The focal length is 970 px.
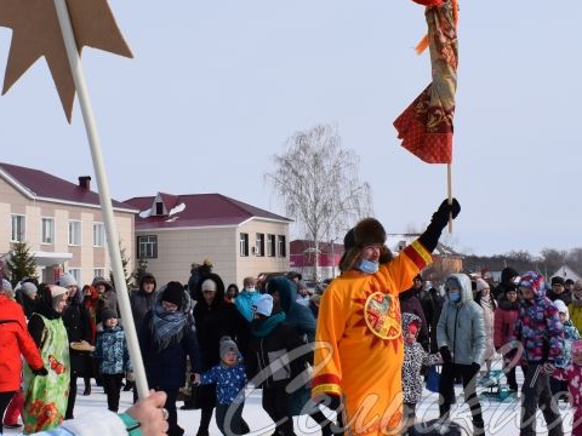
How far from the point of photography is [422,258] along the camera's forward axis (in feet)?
20.7

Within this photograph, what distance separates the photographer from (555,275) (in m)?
18.9

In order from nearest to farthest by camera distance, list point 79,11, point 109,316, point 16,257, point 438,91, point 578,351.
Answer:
point 79,11, point 438,91, point 578,351, point 109,316, point 16,257

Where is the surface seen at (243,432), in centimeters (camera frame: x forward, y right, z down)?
(1028, -51, 224)

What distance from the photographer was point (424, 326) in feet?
39.7

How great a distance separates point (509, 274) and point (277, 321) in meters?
4.19

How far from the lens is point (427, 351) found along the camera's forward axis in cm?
1382

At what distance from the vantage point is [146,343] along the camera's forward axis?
10.1 metres

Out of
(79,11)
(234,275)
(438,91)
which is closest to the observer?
(79,11)

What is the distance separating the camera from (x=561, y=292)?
668 inches

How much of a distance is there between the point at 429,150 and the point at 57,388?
5.83 meters

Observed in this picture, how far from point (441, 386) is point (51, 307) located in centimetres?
436

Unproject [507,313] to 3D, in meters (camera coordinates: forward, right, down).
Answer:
(12.92, 2.79, 1.22)

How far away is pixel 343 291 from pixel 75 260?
42645 mm

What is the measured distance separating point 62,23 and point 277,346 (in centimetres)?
790

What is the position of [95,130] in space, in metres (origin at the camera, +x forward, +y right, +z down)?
(2.66, -0.55, -0.24)

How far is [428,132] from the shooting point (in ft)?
19.5

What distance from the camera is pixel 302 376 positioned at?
1026 centimetres

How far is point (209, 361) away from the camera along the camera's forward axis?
1067 centimetres

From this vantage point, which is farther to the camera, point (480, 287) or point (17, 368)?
point (480, 287)

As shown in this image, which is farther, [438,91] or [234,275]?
[234,275]

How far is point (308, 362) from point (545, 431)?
2.64 metres

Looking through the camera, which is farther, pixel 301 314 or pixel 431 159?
pixel 301 314
